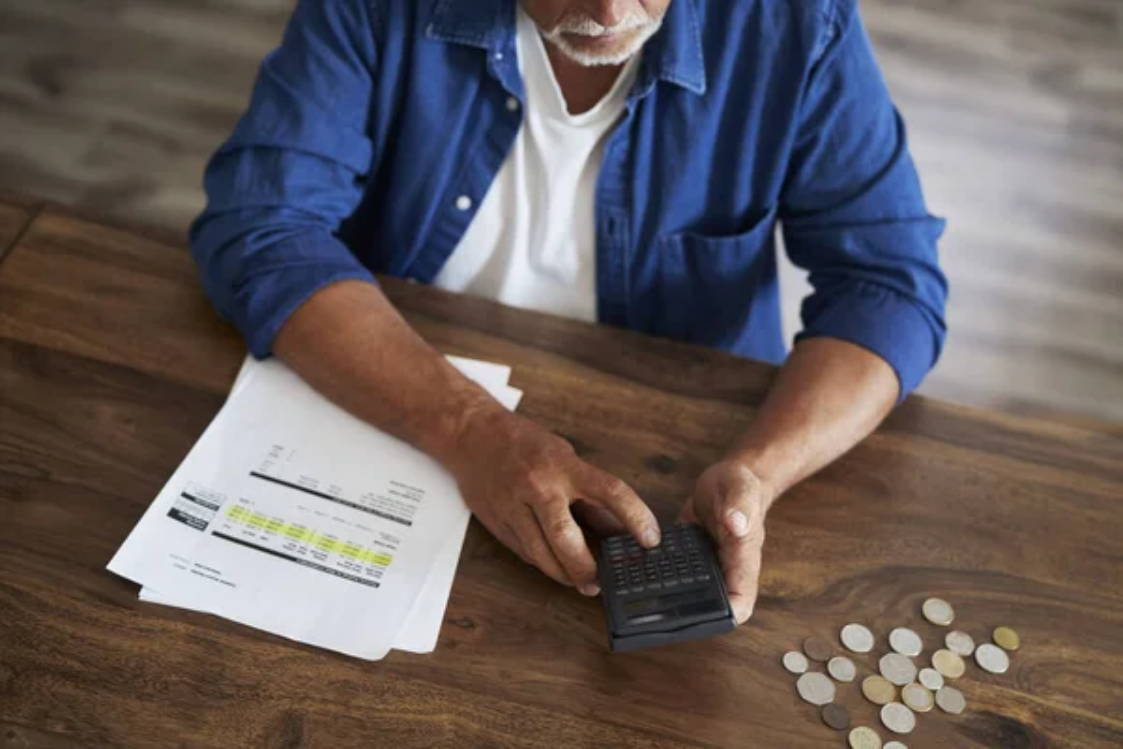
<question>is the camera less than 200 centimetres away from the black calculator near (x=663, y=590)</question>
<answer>yes</answer>
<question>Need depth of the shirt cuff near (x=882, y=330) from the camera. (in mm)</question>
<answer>About 1356 millimetres.</answer>
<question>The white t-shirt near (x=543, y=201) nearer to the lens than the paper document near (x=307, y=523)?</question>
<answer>no</answer>
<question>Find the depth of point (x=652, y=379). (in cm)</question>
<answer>It's 134.6 centimetres away.</answer>
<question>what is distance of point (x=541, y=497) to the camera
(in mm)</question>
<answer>The depth is 1224 millimetres.</answer>
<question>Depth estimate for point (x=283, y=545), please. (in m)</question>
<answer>Point (x=283, y=545) sits about 1.216 metres away.</answer>
